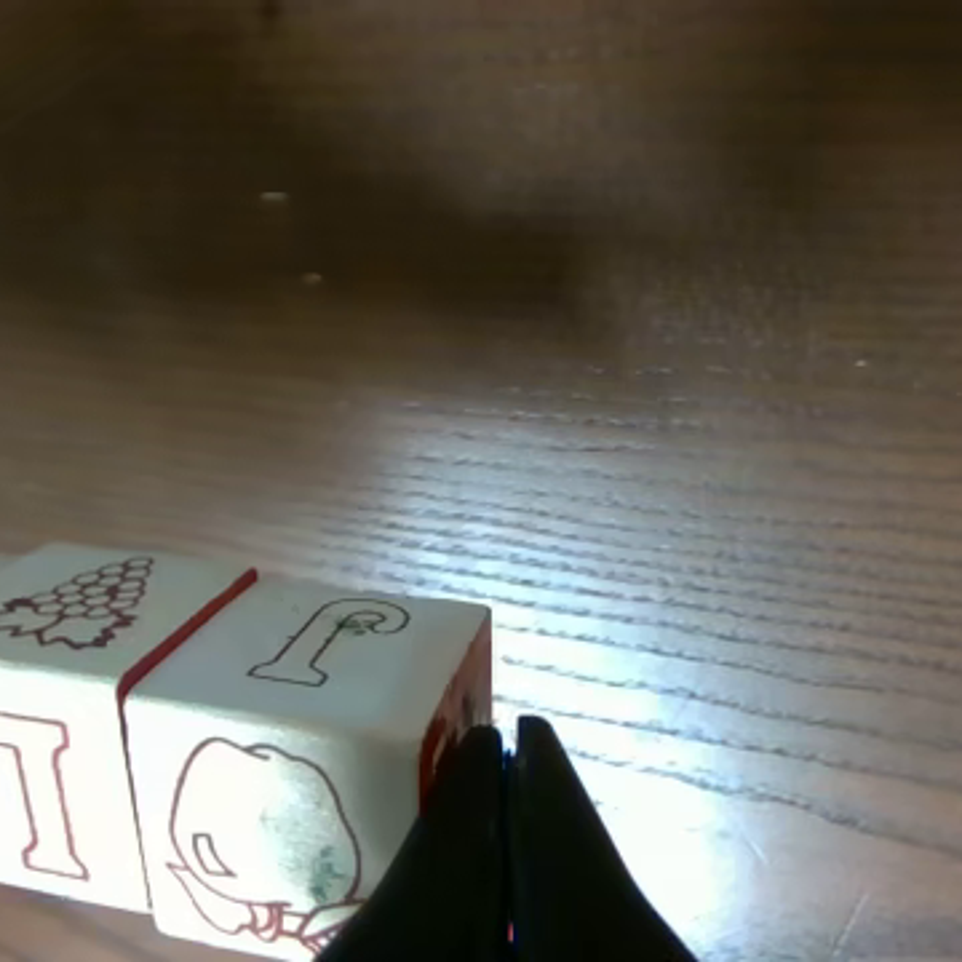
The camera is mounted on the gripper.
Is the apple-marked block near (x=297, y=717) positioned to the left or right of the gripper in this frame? Left
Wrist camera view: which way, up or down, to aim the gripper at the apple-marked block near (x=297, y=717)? Up
